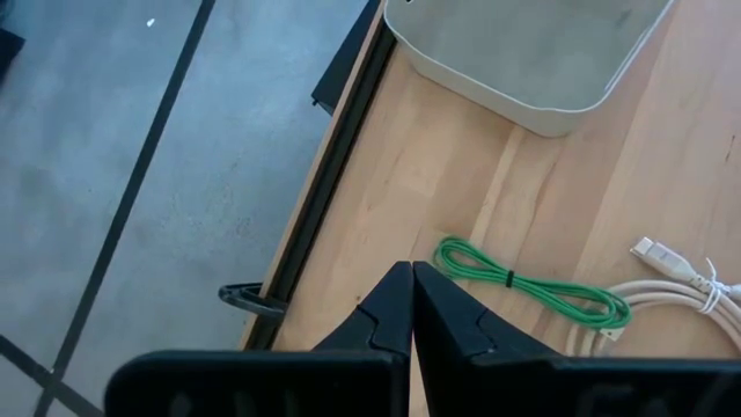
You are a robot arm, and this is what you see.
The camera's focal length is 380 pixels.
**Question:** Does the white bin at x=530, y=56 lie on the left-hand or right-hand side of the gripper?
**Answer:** right

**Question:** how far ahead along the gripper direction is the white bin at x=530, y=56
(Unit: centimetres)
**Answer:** 30.0 centimetres

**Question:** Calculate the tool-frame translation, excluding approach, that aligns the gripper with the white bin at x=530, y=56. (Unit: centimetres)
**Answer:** 14.3 centimetres right, 7.5 centimetres up

